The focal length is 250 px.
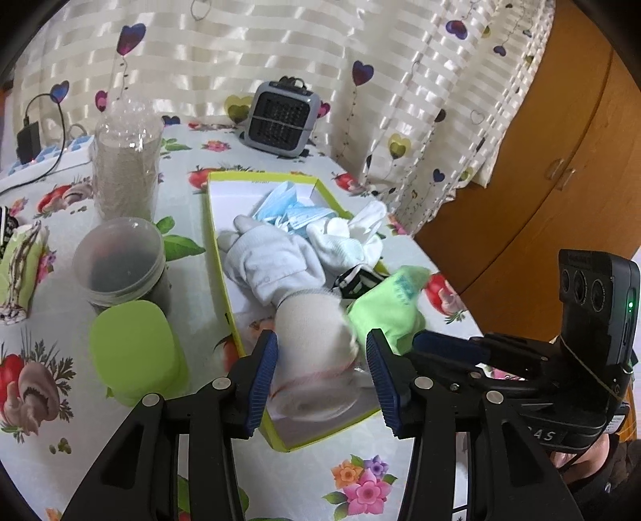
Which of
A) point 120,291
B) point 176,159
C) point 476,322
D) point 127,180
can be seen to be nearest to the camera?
point 120,291

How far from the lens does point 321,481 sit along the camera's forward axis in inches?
4.88

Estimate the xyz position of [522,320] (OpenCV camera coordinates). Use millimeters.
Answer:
(784, 186, 702)

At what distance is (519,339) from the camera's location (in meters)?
0.147

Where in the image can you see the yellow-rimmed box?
(218,224)

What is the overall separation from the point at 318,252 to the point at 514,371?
7.60 inches

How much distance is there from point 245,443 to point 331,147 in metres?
0.662

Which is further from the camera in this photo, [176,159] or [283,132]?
[283,132]

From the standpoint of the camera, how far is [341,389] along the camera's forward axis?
12.0 centimetres

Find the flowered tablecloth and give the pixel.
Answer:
(361, 481)

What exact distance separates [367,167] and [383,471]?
23.40 inches

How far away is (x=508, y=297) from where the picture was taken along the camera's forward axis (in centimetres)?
74.6

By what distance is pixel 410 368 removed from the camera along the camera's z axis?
85 millimetres

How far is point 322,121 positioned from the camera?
1.796 feet

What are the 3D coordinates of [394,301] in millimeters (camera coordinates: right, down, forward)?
(49, 19, 156)

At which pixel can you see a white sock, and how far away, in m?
[317,332], 0.128 m

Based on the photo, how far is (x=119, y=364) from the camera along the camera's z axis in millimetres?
82

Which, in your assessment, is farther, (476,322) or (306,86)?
(476,322)

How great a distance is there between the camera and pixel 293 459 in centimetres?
13.1

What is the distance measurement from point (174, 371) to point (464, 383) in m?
0.148
